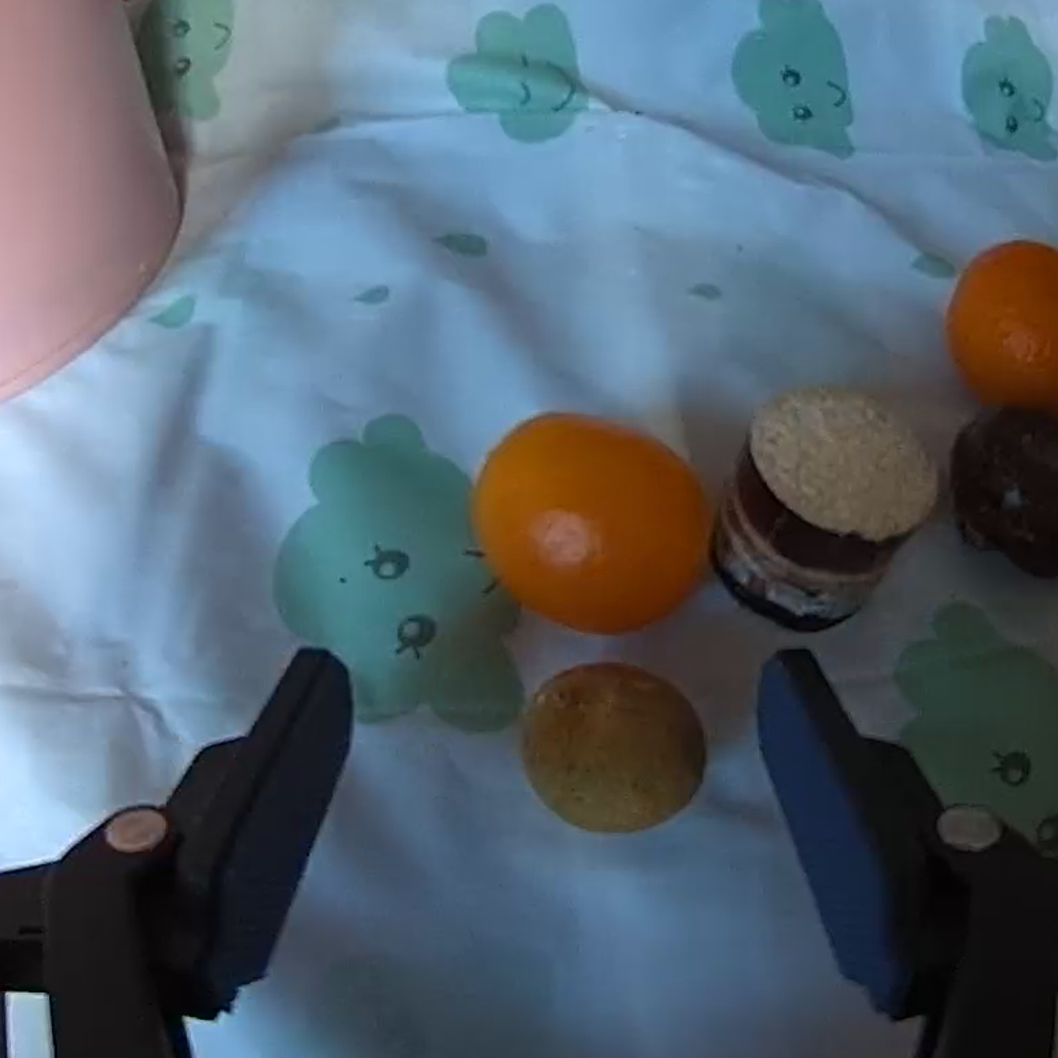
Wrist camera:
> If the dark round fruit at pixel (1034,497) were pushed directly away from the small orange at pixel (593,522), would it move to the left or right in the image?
right
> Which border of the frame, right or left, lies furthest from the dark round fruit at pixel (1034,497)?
left
